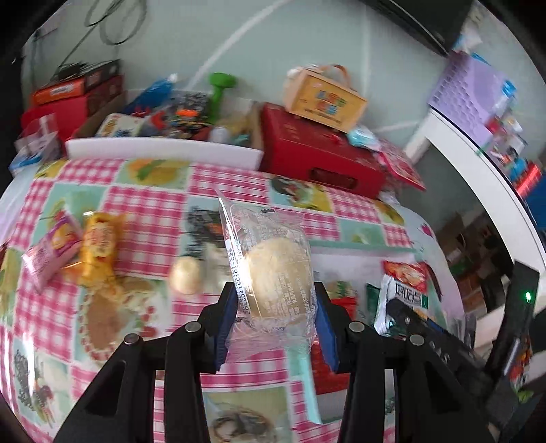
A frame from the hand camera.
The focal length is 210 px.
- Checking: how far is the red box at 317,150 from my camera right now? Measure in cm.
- Roughly 43.4 cm
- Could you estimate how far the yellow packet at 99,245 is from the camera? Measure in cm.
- Roughly 15.8 cm
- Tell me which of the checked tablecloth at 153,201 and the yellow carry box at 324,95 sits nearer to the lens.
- The checked tablecloth
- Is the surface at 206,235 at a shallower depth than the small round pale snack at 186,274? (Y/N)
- N
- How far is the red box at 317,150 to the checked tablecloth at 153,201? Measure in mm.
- Roughly 351 mm
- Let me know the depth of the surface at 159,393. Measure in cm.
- Roughly 14.0 cm
